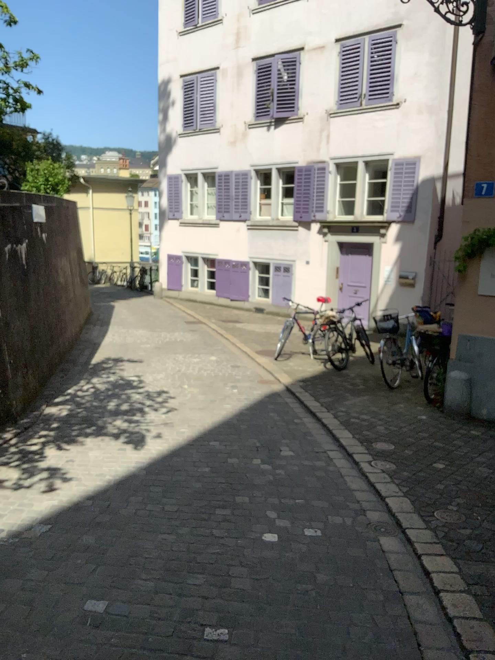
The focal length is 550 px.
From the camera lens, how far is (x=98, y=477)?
3990 mm

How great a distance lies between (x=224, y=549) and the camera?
300 cm

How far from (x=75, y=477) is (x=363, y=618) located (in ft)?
7.66

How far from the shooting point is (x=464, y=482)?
4.14 metres

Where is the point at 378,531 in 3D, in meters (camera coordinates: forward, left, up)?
(3.33, -0.79, -1.23)

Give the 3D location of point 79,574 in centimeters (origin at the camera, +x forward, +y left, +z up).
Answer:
(266, 81, -119)

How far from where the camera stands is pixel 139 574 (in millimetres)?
2691

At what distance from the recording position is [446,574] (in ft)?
9.26

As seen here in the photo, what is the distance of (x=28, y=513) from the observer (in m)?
3.33

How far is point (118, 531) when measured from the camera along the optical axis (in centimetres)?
314

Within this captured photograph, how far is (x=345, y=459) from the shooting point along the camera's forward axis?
15.2 ft

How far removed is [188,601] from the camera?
2502mm

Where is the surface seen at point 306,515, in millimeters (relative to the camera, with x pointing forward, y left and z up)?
(3514, -371, -1195)

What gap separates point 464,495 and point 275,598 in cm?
193
